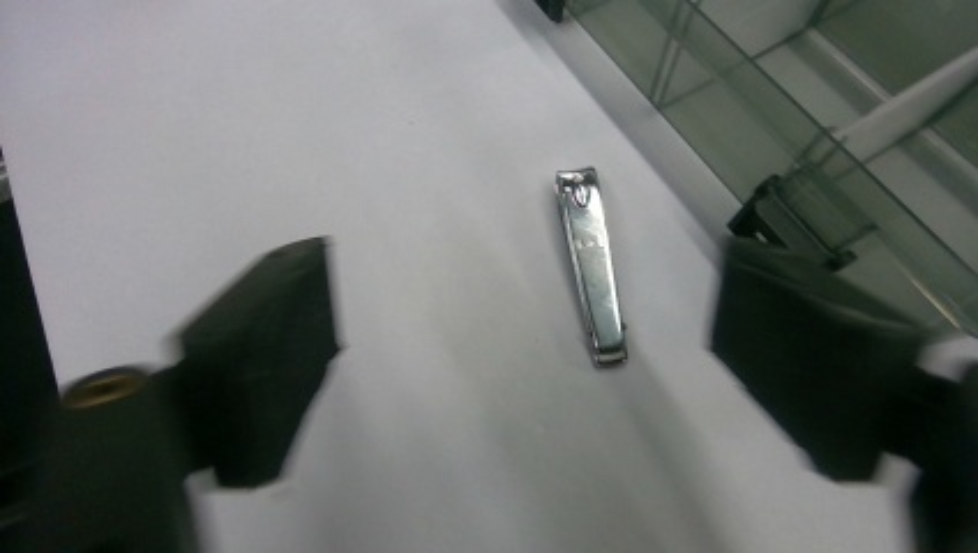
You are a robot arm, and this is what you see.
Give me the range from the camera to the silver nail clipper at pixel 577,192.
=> 14.9 cm.
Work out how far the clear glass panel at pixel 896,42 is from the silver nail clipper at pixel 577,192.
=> 10.5 cm.
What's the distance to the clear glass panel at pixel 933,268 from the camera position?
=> 10.0 cm.
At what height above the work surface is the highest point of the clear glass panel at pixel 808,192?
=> 3.4 cm.
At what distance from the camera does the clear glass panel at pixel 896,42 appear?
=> 14.8 cm.
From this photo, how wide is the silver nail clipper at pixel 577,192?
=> 1.1 cm.
